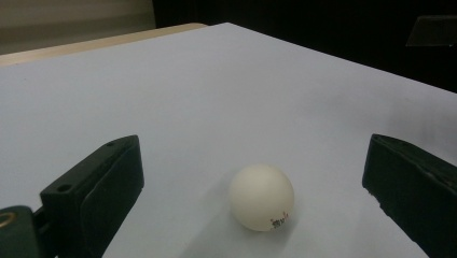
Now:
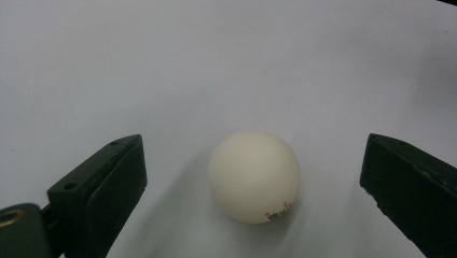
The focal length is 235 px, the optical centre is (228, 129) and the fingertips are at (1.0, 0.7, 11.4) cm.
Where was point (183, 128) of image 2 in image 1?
[204, 165]
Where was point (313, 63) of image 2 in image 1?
[303, 120]
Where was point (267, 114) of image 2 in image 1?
[269, 157]
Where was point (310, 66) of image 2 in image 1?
[301, 122]
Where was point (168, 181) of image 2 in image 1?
[195, 202]
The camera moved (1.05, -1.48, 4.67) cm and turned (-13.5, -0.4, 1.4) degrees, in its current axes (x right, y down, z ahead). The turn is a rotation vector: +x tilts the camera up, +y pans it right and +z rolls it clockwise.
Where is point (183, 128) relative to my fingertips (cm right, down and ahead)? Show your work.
Match in image 1: (204, 165)
Lens distortion: small
Corrected for the turn = (204, 165) rotated by (13.5, 0.4, -1.4) degrees = (206, 110)
Disparity in x = 206 - 183 = 23 px
Pixels from centre = 206 - 228 = -22 px
Depth = (focal length · move right - pixels from centre · move ahead) / disparity = (235 · 1.05 - (-22) · 4.67) / 23 = (246.75 - (-102.74)) / 23 = 349.49 / 23 = 15.2 cm
Right of the camera = (x - centre x) · depth / focal length = (183 - 228) · 15.2 / 235 = -2.9 cm
Down from the camera = (y - centre y) · depth / focal length = (128 - 129) · 15.2 / 235 = -0.1 cm
Offset = (right, down, depth) - fingertips = (-2.9, -0.1, 15.2) - (1.0, 0.7, 11.4) = (-3.9, -0.8, 3.8) cm
Between the fingers? no
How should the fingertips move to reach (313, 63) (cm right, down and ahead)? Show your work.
Match in image 1: (303, 120)
Lens distortion: small
Corrected for the turn = (303, 120) rotated by (13.5, 0.4, -1.4) degrees = (307, 61)
Disparity in x = 307 - 313 = -6 px, too small to triangulate
Depth by eye ≈ 19.6 cm
Right of the camera = (x - centre x) · depth / focal length = (313 - 228) · 19.6 / 235 = 7.1 cm
Down from the camera = (y - centre y) · depth / focal length = (63 - 129) · 19.6 / 235 = -5.5 cm
Offset = (right, down, depth) - fingertips = (7.1, -5.5, 19.6) - (1.0, 0.7, 11.4) = (6.1, -6.2, 8.2) cm
Between the fingers? no
